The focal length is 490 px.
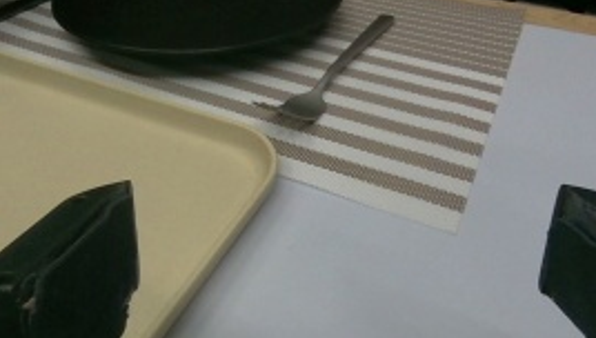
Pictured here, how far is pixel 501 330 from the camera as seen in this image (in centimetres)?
17.3

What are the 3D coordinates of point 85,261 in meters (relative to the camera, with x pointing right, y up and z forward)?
(-0.032, -0.014, 0.071)

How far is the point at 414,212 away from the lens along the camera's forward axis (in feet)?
0.714

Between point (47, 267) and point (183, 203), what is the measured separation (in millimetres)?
154

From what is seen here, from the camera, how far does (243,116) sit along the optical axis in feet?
0.895

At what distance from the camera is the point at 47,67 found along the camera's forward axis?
0.280 metres

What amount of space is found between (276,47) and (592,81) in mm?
206

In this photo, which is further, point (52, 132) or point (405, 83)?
point (405, 83)

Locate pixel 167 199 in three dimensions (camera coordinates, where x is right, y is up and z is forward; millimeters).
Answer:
(-59, -14, 217)

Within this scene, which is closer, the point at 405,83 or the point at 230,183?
the point at 230,183

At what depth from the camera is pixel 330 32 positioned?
1.177 feet

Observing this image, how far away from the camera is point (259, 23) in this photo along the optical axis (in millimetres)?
344

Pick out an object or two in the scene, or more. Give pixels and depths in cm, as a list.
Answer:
- fork (336,67): 30.9 cm

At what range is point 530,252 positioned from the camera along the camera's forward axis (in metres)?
0.201

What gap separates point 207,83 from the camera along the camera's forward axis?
0.298 m

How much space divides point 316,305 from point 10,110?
0.207 m

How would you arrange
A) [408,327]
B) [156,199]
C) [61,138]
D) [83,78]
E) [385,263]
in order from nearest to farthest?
[408,327] → [385,263] → [156,199] → [61,138] → [83,78]

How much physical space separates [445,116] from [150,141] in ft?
0.537
